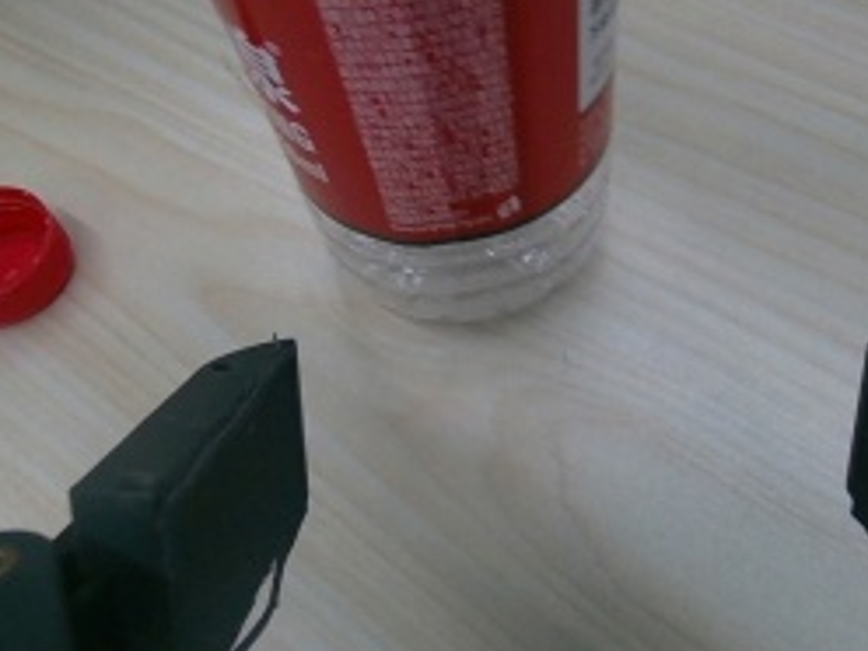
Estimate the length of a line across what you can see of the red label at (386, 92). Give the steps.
Physical span ~ 4.7 cm
Edge pixels: (267, 106), (580, 70)
Apparent span = sqrt((580 - 267)**2 + (106 - 70)**2) = 315 px
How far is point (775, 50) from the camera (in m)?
0.205
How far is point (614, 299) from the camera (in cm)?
16.9
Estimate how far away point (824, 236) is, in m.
0.176
